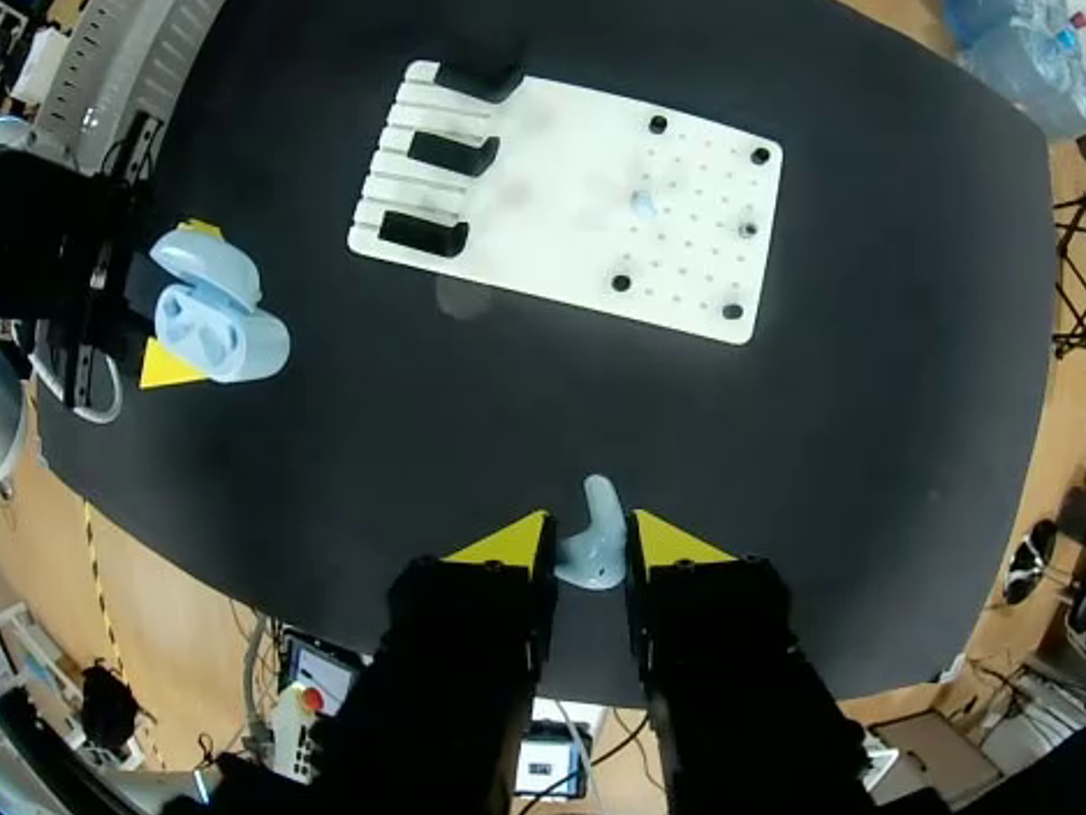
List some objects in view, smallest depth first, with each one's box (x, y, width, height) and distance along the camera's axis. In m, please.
1. black plastic clip: [408, 132, 92, 46], 0.296 m
2. black plastic clip: [433, 63, 90, 41], 0.296 m
3. black plastic clip: [380, 211, 90, 48], 0.300 m
4. white perforated board: [347, 63, 436, 282], 0.328 m

